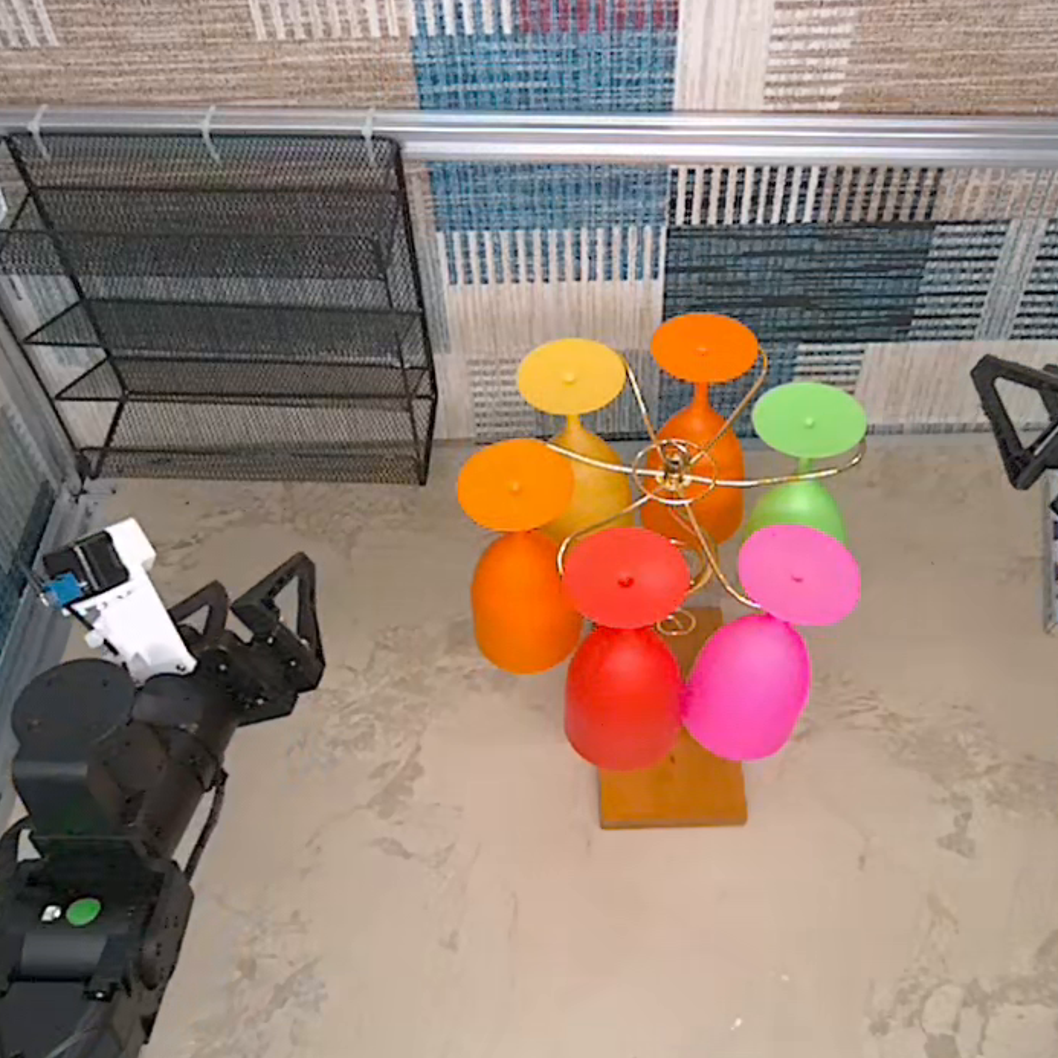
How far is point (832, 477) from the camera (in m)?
0.763
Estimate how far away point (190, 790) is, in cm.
62.7
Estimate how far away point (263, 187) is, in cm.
102.3
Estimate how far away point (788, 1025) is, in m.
0.854
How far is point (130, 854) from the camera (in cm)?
56.6
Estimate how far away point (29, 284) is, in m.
1.098
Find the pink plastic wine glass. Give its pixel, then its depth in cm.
(745, 703), 78.4 cm
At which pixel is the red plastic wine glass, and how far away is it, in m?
(623, 695), 0.758 m
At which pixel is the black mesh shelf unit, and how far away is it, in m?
(187, 307), 1.126 m
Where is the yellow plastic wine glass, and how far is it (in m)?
(573, 377), 0.806 m
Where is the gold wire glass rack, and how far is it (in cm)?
(677, 791), 96.1 cm
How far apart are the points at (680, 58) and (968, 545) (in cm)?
48.4
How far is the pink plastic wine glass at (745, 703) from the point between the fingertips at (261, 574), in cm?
33.1
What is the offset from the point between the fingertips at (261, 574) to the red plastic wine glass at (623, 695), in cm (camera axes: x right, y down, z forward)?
23.3, 7.9, 1.5
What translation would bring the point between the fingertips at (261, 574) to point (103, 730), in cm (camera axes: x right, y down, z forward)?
-1.8, 7.0, -20.3
